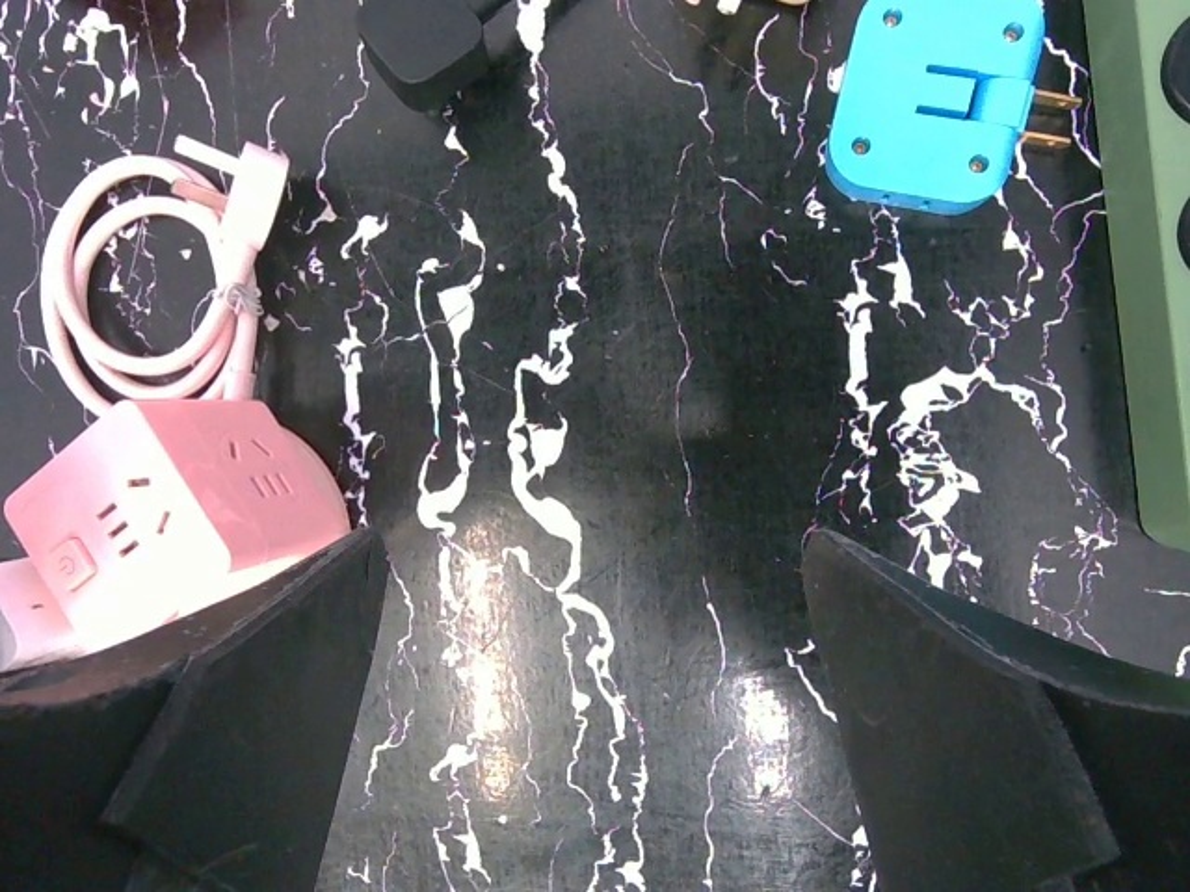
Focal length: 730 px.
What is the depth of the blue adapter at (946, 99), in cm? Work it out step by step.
Actual size: about 5.7 cm
Edge pixels: (843, 80), (1029, 115)
Size in pixels = sqrt((1029 - 843)^2 + (115 - 80)^2) = 189 px
Distance = focal length * actual size / size in pixels = 730 * 5.7 / 189 = 22.0 cm
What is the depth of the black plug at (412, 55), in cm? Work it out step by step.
Actual size: about 3.8 cm
Edge pixels: (369, 55), (488, 55)
Size in pixels = 488 - 369 = 119 px
Distance = focal length * actual size / size in pixels = 730 * 3.8 / 119 = 23.3 cm
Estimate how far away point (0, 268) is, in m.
0.316
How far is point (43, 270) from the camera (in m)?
0.299
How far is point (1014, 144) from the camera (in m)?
0.222
